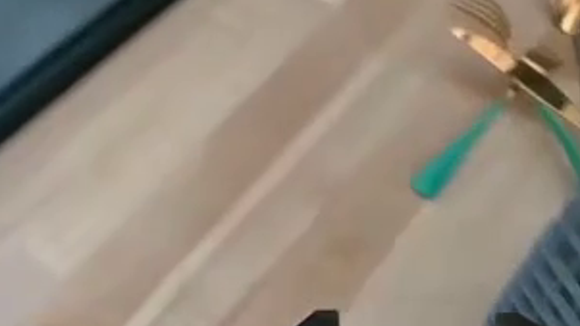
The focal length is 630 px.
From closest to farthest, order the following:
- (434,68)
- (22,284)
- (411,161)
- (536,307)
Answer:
1. (536,307)
2. (22,284)
3. (411,161)
4. (434,68)

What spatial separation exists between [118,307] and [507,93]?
300mm

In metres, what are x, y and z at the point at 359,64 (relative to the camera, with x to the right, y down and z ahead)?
(0.052, -0.070, 0.462)

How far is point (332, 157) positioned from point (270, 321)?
0.395ft

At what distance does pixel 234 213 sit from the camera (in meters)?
0.389

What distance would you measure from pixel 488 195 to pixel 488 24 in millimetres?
157

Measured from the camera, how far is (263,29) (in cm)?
48.2

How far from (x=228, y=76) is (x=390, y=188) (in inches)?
5.63

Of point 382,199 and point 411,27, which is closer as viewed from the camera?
point 382,199

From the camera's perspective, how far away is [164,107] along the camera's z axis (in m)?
0.438

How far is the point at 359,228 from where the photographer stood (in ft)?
1.255

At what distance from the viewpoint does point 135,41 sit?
1.555 feet

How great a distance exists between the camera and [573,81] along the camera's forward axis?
1.489 ft

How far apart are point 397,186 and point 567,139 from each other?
12.7 centimetres

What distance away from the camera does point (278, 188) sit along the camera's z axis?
0.400m

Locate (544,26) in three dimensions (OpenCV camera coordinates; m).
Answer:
(0.200, -0.107, 0.488)

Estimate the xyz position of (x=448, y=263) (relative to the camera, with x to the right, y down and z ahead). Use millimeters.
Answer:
(96, 61, 368)

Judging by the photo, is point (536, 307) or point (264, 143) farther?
point (264, 143)

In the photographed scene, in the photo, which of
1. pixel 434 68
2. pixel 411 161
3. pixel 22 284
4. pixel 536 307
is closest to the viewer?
pixel 536 307

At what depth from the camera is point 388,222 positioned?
38.5 centimetres

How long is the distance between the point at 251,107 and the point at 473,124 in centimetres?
15.3

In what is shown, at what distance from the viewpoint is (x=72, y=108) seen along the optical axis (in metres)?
0.438

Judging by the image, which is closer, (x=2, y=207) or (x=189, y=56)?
(x=2, y=207)
